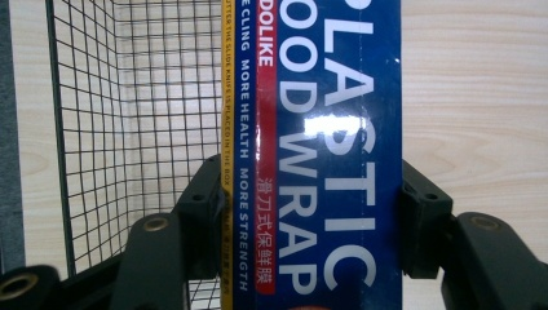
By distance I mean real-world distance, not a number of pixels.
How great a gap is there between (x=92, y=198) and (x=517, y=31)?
1.280ft

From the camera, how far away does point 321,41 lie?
7.8cm

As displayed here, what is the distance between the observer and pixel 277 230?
0.075 meters

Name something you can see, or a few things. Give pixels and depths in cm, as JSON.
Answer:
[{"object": "box", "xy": [323, 160], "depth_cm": 7.7}, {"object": "basket", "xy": [129, 97], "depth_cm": 23.0}]

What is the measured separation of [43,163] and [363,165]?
26.6 cm

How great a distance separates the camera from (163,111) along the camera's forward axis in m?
0.233

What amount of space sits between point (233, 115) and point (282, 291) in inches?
1.93

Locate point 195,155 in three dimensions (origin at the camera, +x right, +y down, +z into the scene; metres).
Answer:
(-0.066, 0.000, 0.237)

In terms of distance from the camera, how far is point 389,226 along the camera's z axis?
0.078 metres

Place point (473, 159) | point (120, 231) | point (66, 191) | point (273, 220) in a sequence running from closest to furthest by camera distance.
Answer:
point (273, 220) → point (66, 191) → point (120, 231) → point (473, 159)

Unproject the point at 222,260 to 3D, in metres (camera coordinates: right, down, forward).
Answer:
(-0.014, 0.029, 0.077)

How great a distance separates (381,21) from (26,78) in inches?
10.86

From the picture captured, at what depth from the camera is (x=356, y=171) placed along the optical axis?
78 mm

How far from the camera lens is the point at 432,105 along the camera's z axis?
241 millimetres

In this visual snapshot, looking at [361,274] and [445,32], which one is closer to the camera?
[361,274]

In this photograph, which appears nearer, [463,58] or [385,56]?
[385,56]

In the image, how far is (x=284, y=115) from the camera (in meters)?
0.076

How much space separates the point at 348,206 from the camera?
0.077 meters
